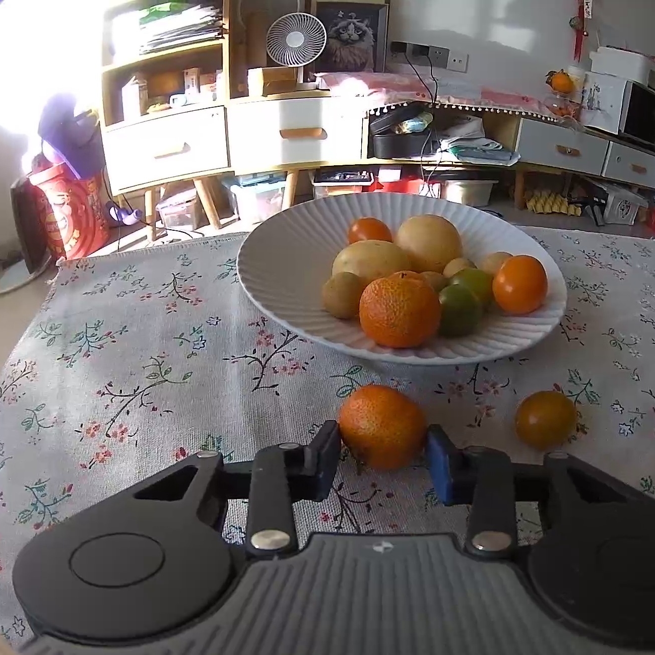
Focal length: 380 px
After a horizontal flip of the picture, which one should I tell a viewer is the leftmost, the loose mandarin near (383, 426) or the worktop near (141, 352)?
Answer:
the loose mandarin
Working right-to-left across the frame, which of the worktop near (141, 352) and the loose mandarin near (383, 426) gets handled last, the loose mandarin near (383, 426) or the worktop near (141, 352)?
Answer:
the worktop
